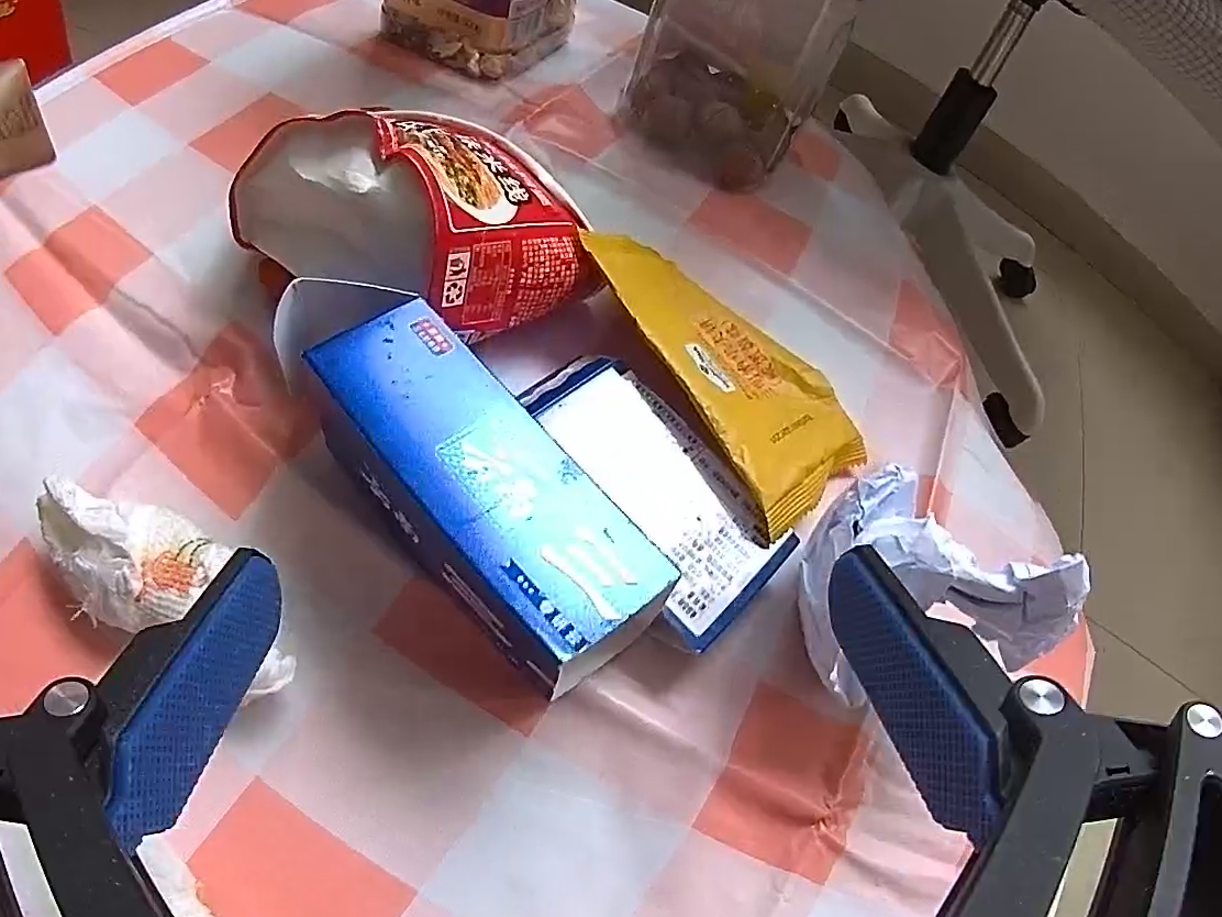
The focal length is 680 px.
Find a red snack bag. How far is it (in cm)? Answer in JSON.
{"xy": [439, 223], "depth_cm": 19.5}
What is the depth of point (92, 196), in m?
0.254
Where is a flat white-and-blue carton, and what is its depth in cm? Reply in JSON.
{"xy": [658, 498], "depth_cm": 21.0}
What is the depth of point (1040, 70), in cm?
84.5
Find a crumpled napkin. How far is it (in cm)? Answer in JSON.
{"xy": [131, 553], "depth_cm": 15.2}
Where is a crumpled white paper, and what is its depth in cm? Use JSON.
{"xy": [944, 575], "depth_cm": 15.3}
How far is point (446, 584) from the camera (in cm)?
17.9
